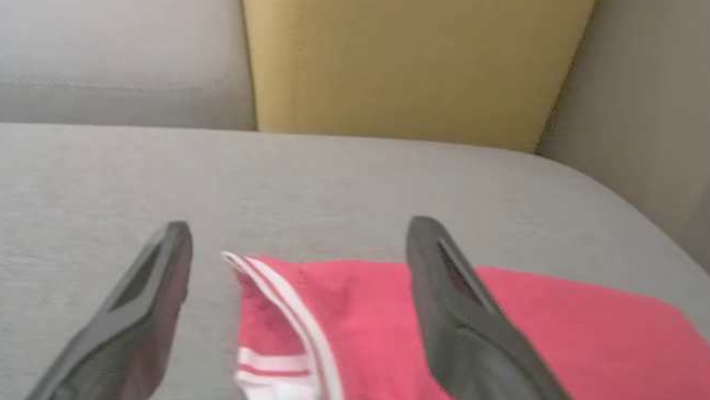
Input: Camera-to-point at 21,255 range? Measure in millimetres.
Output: 245
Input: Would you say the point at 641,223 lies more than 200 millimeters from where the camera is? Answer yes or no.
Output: yes
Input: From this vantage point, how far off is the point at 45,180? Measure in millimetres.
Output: 301
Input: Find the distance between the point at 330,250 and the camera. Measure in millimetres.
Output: 297
